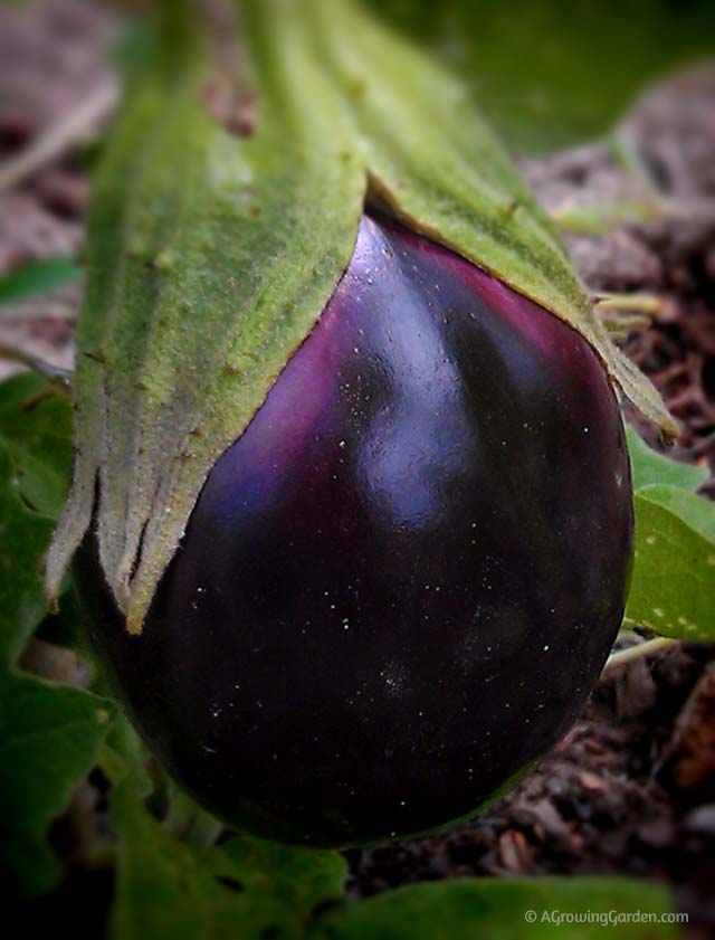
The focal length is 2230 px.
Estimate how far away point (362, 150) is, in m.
0.480
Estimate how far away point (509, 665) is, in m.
0.385
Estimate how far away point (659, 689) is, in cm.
45.2
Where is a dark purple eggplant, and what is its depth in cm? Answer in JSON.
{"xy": [388, 563], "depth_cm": 37.6}
